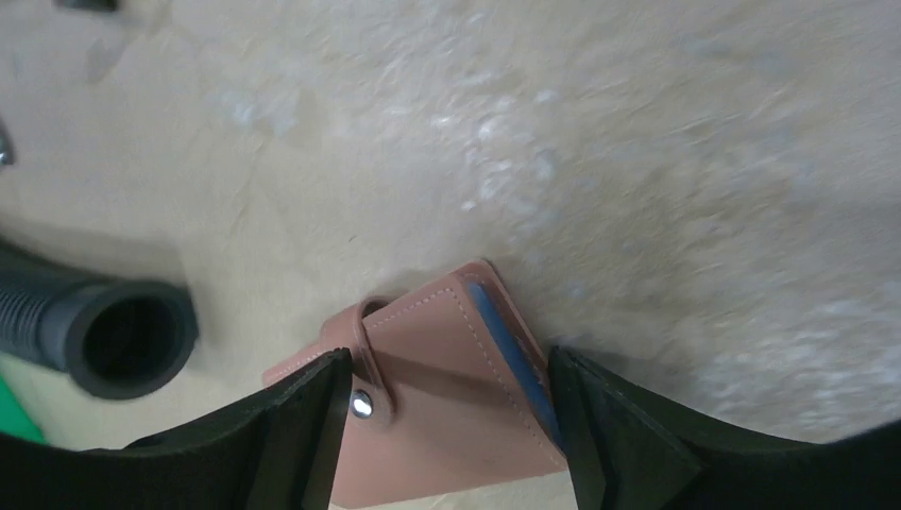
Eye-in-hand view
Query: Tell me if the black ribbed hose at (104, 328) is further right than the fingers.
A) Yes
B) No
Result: B) No
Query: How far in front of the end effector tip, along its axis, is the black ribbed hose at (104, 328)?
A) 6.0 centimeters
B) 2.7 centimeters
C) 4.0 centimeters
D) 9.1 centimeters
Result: C) 4.0 centimeters
